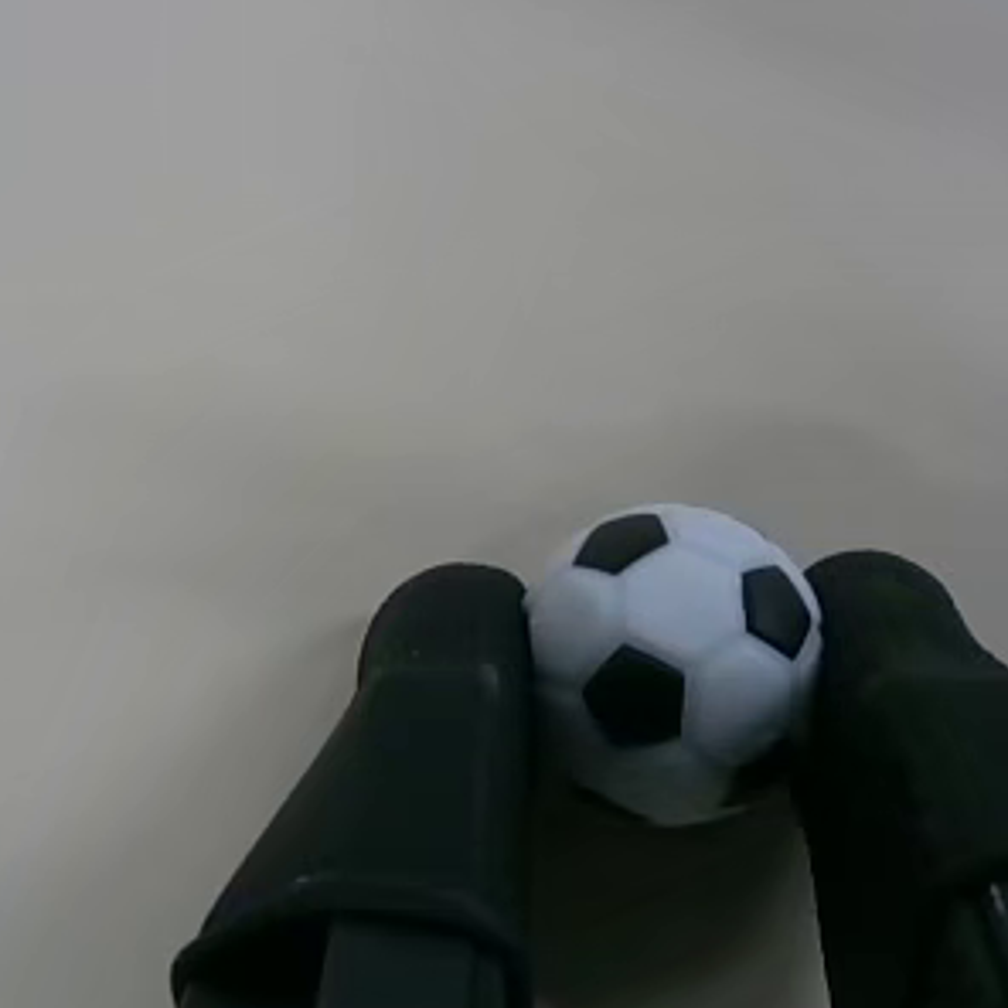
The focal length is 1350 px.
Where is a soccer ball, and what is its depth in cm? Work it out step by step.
Position in the image: (675, 624)
Edges: (580, 782), (748, 529)
Size in the image = sqrt((748 - 580)**2 + (782 - 529)**2) = 304 px
True size ~ 1.9 cm
Depth = focal length * true size / size in the image = 1350 * 1.9 / 304 = 8.4 cm
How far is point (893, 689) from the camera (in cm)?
7.5
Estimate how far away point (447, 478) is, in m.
0.12
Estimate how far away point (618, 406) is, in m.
0.12
